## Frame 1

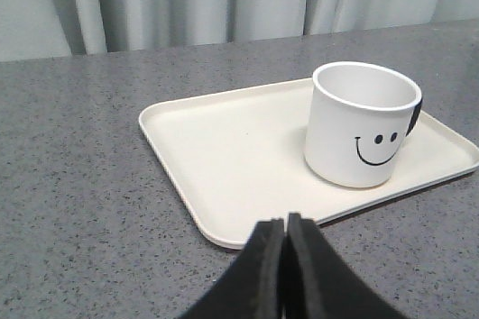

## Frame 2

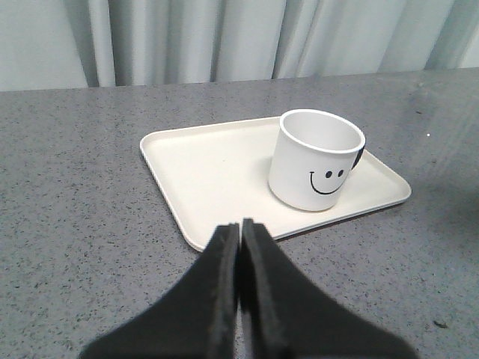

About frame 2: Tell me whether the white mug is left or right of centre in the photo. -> Right.
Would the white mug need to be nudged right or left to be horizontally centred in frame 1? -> Left.
